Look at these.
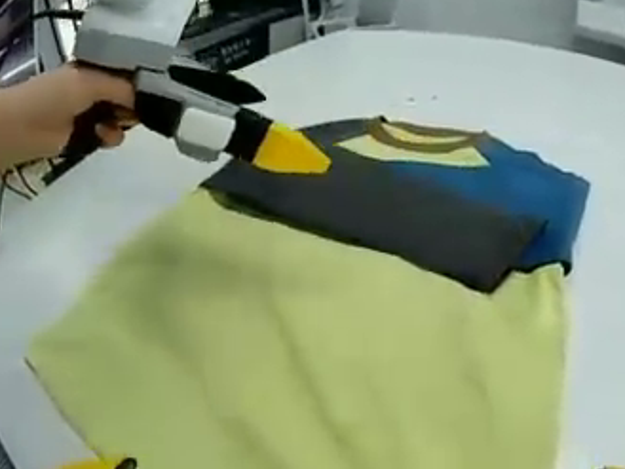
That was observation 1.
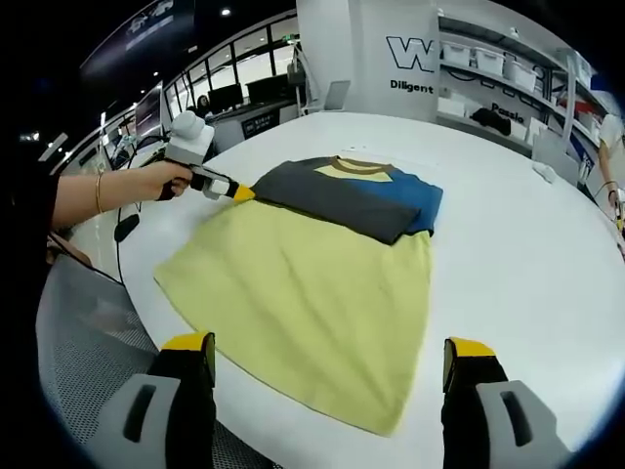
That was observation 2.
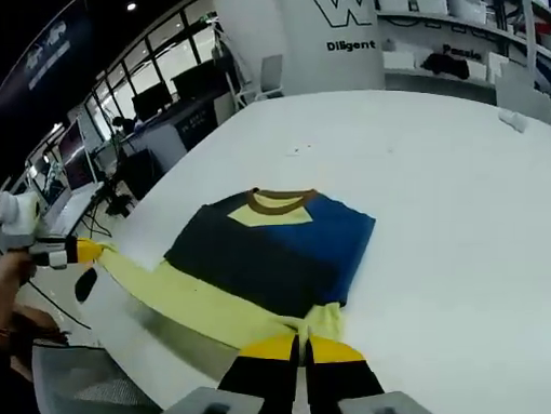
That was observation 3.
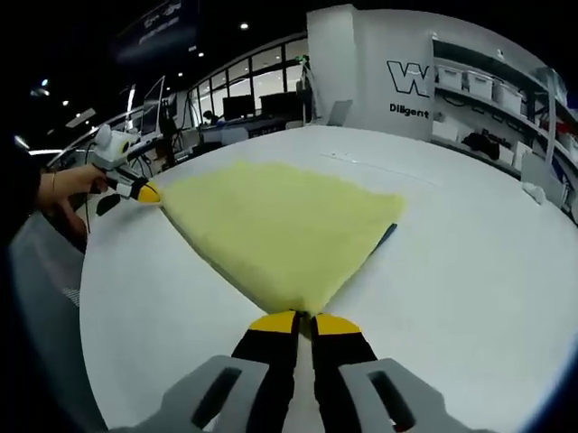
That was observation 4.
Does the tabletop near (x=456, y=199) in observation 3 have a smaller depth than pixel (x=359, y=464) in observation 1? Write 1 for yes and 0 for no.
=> 0
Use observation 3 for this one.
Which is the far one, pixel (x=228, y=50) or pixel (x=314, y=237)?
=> pixel (x=228, y=50)
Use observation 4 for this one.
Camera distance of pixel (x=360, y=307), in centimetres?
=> 12.5
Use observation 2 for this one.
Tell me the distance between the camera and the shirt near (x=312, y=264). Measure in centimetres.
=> 24.1
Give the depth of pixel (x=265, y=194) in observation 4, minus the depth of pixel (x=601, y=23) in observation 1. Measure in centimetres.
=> -108.3
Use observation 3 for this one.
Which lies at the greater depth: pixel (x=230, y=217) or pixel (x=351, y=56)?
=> pixel (x=351, y=56)
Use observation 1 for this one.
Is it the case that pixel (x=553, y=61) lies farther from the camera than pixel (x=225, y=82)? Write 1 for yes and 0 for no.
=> 1
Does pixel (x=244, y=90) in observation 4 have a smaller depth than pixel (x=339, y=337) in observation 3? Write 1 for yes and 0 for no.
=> 0
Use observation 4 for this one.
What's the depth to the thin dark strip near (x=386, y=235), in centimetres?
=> 18.6
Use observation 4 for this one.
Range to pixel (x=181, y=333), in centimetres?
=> 10.7
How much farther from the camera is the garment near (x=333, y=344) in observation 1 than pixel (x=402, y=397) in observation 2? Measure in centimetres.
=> 9.5
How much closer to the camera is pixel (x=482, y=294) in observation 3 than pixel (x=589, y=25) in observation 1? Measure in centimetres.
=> 120.4
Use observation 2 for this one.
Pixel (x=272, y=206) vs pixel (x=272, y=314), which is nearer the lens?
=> pixel (x=272, y=314)
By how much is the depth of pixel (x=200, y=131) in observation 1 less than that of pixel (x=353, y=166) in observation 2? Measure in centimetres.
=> 18.5
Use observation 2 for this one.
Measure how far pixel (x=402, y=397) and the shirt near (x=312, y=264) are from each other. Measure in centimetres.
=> 17.3
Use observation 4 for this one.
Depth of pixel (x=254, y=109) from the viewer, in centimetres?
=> 260.8
